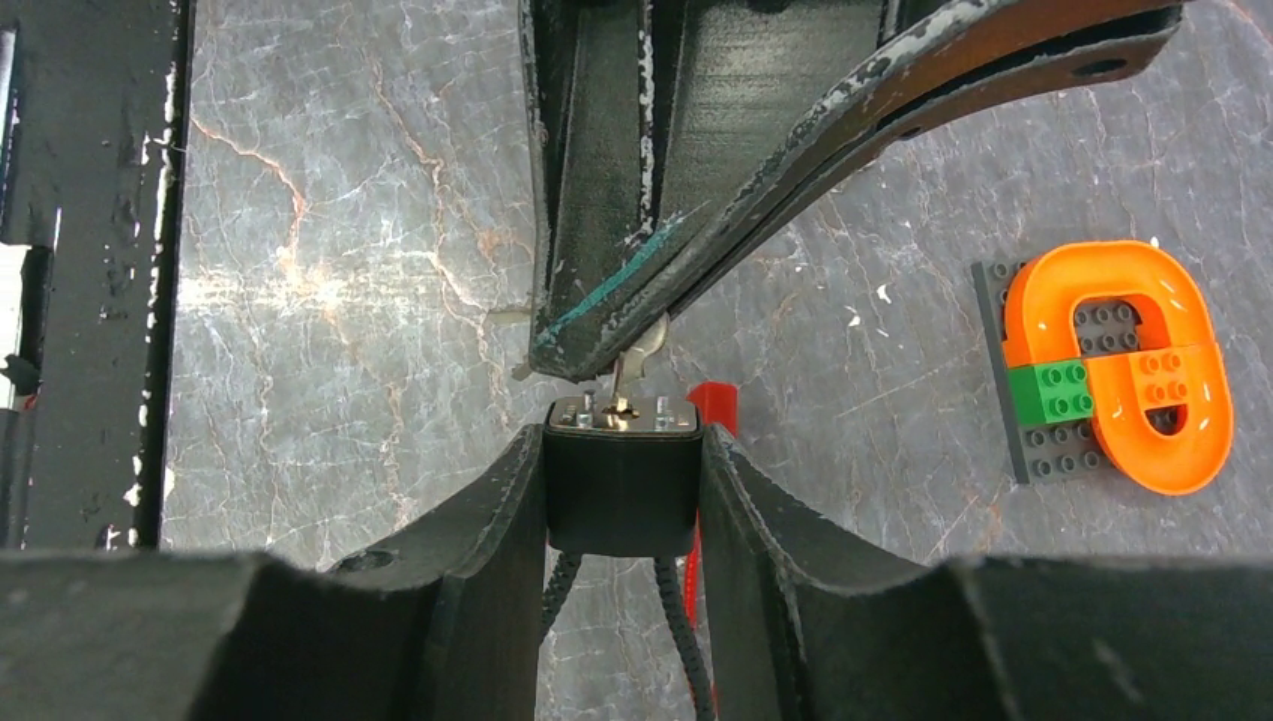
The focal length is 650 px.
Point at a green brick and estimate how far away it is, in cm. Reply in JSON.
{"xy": [1050, 386], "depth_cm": 33.9}
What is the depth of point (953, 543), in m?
0.345
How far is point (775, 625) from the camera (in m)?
0.066
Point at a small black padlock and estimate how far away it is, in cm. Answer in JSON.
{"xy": [620, 457], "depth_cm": 13.3}
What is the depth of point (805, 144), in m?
0.100
